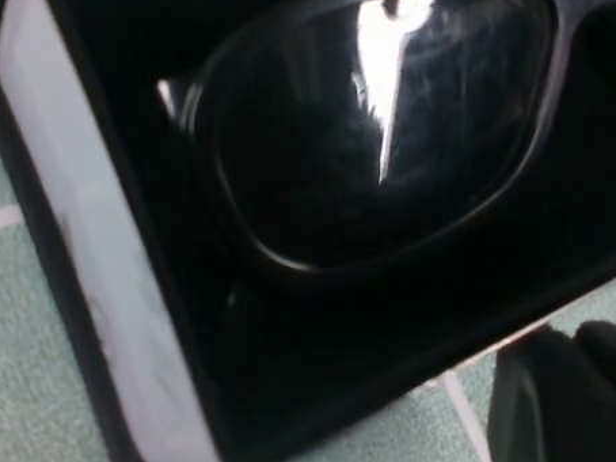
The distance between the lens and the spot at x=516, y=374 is 105 millimetres.
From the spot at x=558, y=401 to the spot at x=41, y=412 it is 72 millimetres.
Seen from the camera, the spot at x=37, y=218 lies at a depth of 122 millimetres.
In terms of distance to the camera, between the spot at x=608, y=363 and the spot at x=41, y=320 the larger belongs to the spot at x=41, y=320.
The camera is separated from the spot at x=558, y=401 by 92 millimetres.
